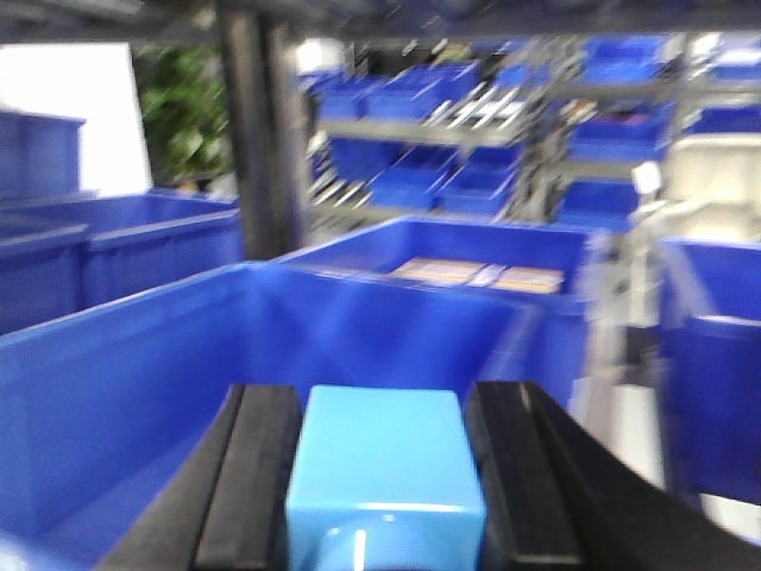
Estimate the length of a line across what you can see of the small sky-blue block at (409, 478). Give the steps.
Physical size ≈ 2.8 cm
Endpoints: (290, 478), (477, 478)
Size in pixels = 477 - 290 = 187 px
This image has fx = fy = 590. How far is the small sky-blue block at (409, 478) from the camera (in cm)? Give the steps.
Depth = focal length · physical size / size in pixels = 590 · 2.8 / 187 = 8.8 cm
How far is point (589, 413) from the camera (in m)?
0.66
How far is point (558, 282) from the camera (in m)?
0.94
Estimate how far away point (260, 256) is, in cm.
95.4
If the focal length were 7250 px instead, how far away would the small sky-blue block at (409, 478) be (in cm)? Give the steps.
Depth = focal length · physical size / size in pixels = 7250 · 2.8 / 187 = 108.6 cm
